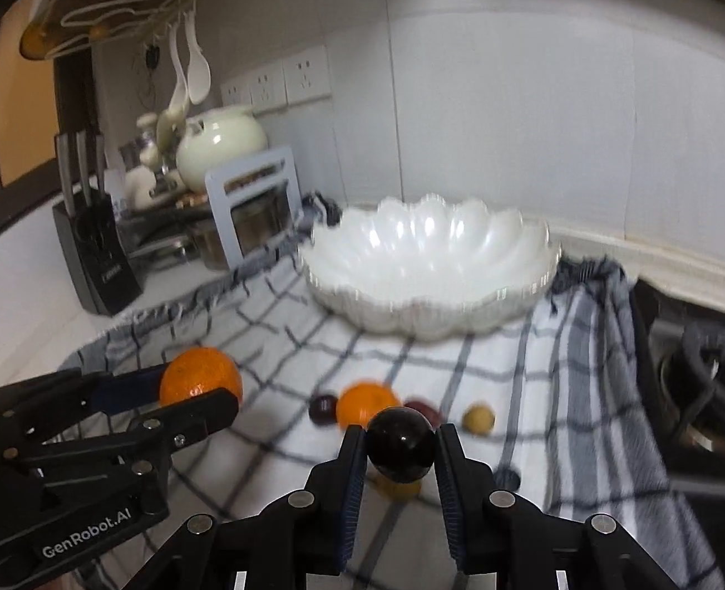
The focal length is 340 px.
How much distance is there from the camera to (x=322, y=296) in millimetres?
320

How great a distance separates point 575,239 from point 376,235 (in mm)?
279

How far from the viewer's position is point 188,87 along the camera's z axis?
1.527ft

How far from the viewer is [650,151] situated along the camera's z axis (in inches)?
11.76

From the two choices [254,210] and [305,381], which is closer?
[305,381]

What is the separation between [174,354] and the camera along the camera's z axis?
337 mm

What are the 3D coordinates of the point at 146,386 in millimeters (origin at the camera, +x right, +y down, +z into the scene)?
(-113, 42, 147)

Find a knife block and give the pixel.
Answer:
(95, 259)

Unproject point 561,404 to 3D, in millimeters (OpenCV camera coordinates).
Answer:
(143, 76, 207)

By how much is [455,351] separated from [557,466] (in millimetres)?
144

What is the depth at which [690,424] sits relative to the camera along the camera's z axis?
0.134 meters

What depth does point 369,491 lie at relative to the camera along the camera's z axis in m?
0.194

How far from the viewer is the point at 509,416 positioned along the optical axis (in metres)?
0.222

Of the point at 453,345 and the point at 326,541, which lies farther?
the point at 453,345

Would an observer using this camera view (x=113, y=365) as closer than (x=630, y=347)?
No

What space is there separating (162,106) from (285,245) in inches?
17.72

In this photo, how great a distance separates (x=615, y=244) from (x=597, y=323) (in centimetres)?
17.3

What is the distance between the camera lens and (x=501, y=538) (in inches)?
2.15
